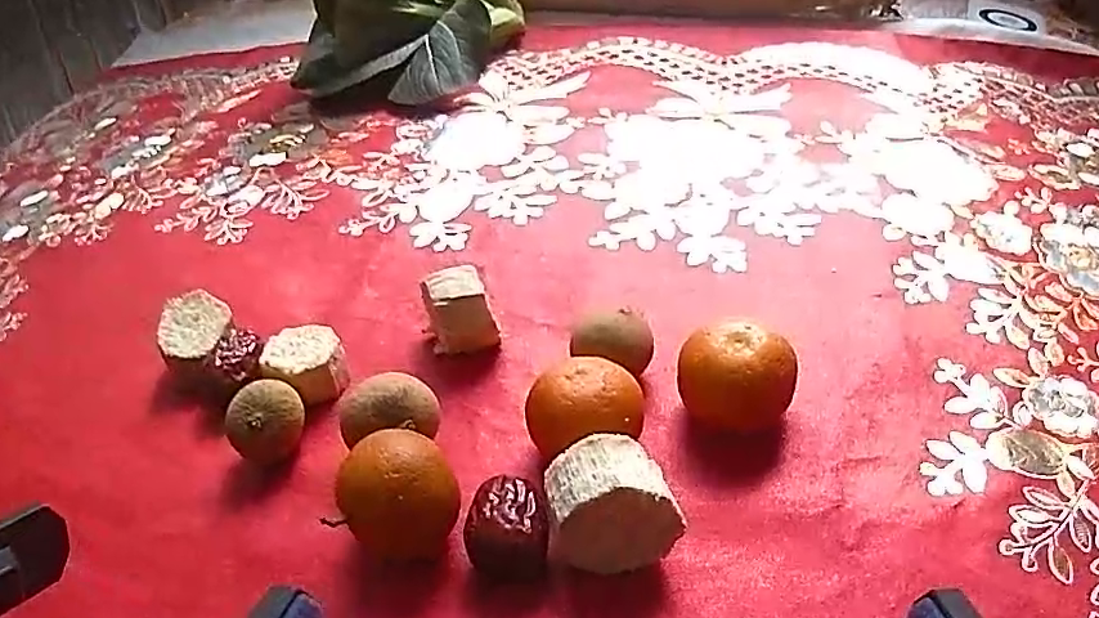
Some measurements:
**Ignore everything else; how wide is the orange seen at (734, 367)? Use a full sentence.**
For the orange seen at (734, 367), the width is 3.4 centimeters.

